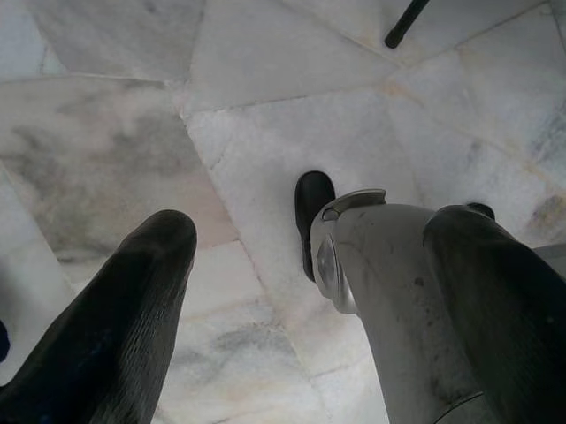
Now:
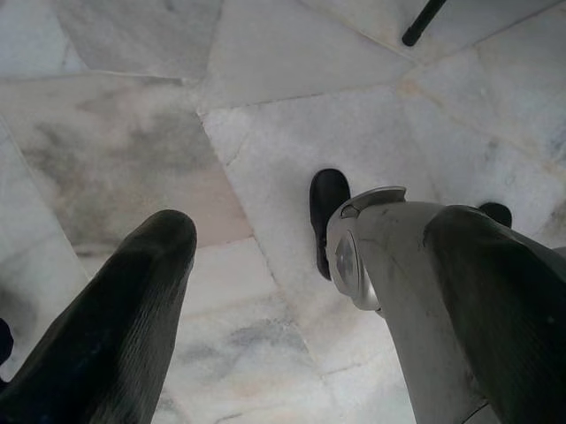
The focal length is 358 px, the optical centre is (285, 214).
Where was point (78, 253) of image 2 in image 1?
[59, 260]
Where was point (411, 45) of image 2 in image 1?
[394, 47]
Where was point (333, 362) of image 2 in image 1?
[321, 365]
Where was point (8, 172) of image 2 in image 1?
out of view
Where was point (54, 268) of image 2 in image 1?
[35, 274]
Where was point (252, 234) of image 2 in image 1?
[238, 237]
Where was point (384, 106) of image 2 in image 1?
[368, 108]
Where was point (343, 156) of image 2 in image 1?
[328, 158]
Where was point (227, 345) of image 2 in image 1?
[214, 350]
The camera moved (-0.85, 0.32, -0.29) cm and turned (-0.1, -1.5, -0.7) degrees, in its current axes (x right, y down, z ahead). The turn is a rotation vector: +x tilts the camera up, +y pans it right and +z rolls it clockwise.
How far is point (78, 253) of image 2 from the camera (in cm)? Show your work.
Same point in image 1: (59, 260)
Lens distortion: small
With the camera's turn undone = (59, 260) rotated by (0.1, 1.5, 0.7) degrees = (71, 256)
Disparity in x = 71 - 78 = -7 px, too small to triangulate
Depth by eye ~ 59.6 cm
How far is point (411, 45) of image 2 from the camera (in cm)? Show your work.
Same point in image 1: (394, 47)
Lens distortion: small
With the camera's turn undone = (394, 47) rotated by (0.1, 1.5, 0.7) degrees = (406, 46)
Disparity in x = 406 - 411 = -5 px, too small to triangulate
Depth by eye ~ 54.9 cm
